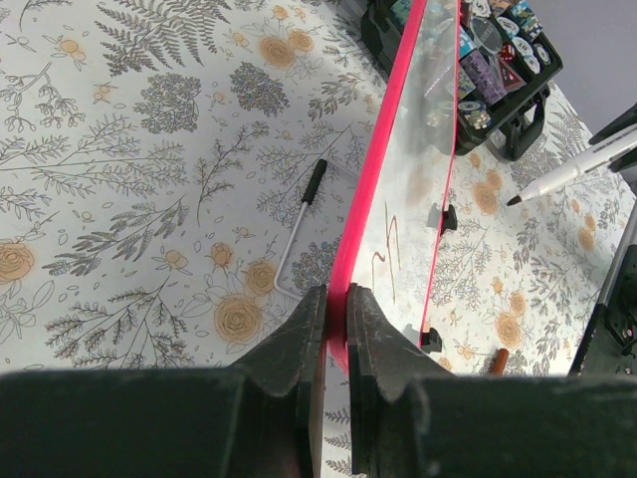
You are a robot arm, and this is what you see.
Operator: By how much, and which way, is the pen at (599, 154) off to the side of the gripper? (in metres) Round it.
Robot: Estimate: 0.12 m to the right.
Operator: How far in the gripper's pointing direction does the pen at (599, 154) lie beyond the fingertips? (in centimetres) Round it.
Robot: Around 8 cm to go.
